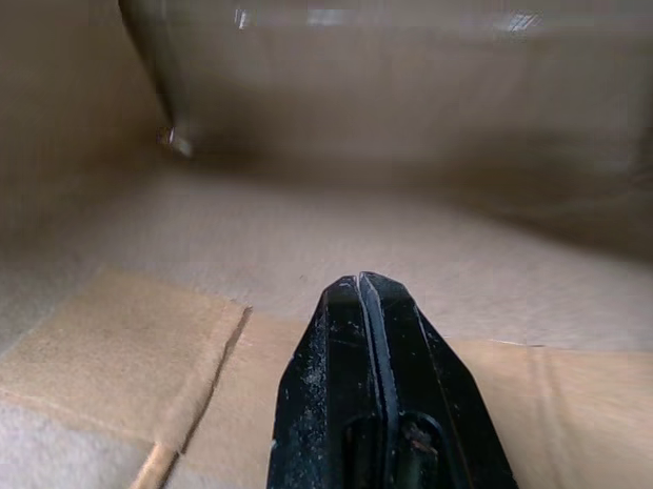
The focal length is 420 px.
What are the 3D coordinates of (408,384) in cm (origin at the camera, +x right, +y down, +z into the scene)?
(1.2, 2.1, 6.3)

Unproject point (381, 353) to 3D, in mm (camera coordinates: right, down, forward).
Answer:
(9, 18, 68)

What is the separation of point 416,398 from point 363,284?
0.097 ft

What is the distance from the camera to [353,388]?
0.063 metres

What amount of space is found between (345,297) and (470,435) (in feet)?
0.110

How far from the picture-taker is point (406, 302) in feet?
0.266

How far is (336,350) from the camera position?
0.224ft

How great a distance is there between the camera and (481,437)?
58 mm

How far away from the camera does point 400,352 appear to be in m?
0.068

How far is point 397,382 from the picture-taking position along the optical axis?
63 millimetres

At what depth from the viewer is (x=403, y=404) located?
61mm

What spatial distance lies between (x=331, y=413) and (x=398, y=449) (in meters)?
0.011

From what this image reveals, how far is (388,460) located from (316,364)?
0.057 feet

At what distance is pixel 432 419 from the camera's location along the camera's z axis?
0.059 metres

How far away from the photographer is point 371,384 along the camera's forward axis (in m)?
0.064

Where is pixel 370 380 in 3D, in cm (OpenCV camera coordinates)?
(0.7, 2.1, 6.4)
